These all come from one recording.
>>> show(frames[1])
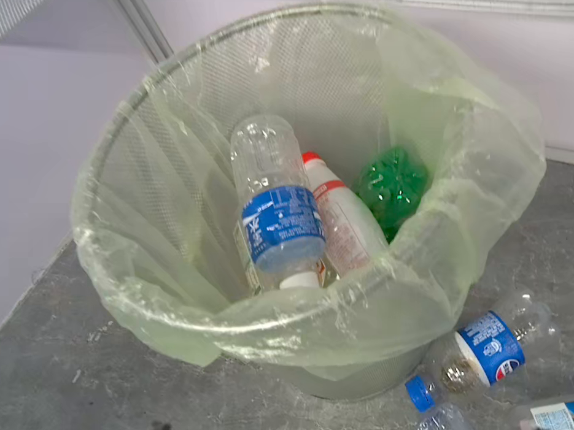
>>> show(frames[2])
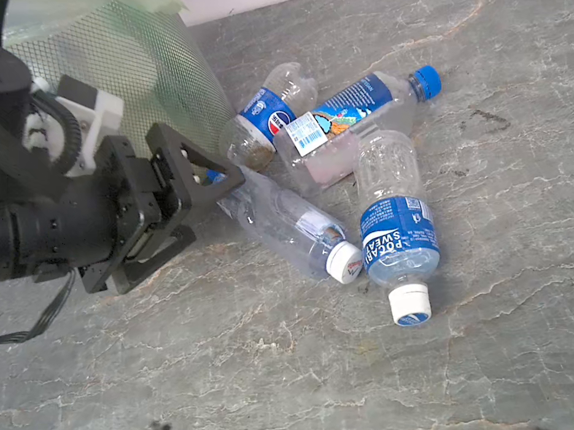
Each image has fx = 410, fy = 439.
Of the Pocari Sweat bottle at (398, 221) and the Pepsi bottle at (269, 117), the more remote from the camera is the Pepsi bottle.
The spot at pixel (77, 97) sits 33.7 cm from the camera.
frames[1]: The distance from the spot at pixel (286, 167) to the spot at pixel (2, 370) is 50.8 cm.
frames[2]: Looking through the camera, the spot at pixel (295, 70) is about 47.7 cm away.
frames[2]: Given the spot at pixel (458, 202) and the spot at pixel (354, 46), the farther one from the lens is the spot at pixel (354, 46).
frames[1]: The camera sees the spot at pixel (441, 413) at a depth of 36.1 cm.
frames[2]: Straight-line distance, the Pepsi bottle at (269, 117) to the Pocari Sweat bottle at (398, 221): 20.9 cm.
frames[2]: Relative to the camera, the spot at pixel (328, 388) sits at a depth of 34.5 cm.
